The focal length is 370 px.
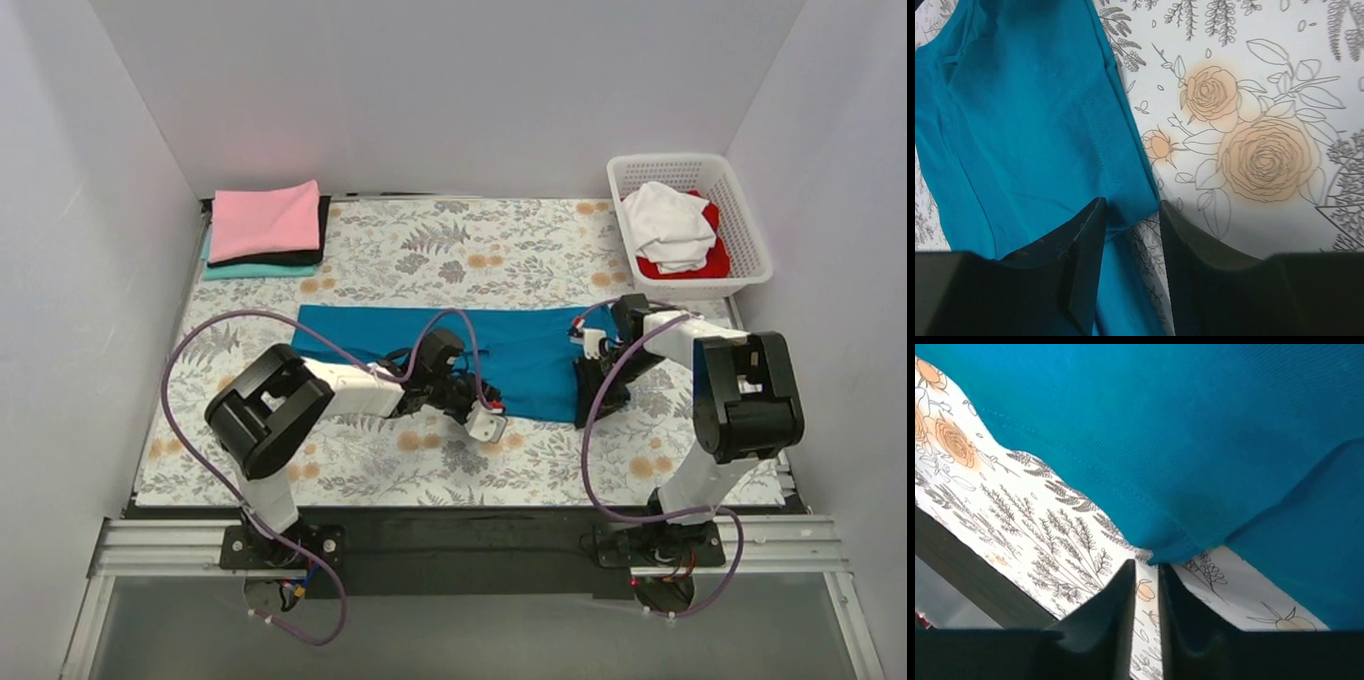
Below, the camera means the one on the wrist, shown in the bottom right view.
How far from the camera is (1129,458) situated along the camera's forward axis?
0.099 m

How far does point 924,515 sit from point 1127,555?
214mm

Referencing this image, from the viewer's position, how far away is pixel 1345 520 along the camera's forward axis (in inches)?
3.23

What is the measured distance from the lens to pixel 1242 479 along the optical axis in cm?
8.6

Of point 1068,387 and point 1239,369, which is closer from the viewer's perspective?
point 1239,369

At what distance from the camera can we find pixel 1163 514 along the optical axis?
118 millimetres

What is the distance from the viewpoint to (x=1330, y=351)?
6.1cm

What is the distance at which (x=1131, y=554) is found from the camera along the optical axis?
15.8 cm

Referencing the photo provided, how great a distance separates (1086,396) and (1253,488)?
0.047m

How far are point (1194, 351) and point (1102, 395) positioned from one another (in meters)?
0.027

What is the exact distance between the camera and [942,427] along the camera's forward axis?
7.27 inches

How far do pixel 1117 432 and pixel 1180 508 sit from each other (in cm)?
2.6

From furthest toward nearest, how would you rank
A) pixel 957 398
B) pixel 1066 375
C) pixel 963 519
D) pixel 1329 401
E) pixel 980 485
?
pixel 963 519 → pixel 980 485 → pixel 957 398 → pixel 1066 375 → pixel 1329 401

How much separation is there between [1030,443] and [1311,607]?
110 millimetres

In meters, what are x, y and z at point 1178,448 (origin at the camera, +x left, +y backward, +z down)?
(-0.009, -0.090, -0.015)

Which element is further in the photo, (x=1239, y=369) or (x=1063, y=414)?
(x=1063, y=414)

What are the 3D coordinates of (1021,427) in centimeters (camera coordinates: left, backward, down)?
(4.1, -13.1, -3.0)

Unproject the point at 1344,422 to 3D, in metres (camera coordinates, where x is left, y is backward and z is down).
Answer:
(-0.038, -0.066, -0.016)

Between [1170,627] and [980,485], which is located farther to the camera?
[980,485]

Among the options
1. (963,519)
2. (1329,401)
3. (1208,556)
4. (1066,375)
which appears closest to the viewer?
(1329,401)

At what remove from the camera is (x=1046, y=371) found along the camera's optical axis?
96mm

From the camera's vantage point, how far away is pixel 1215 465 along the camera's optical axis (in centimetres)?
8.7

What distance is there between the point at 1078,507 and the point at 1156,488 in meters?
0.065
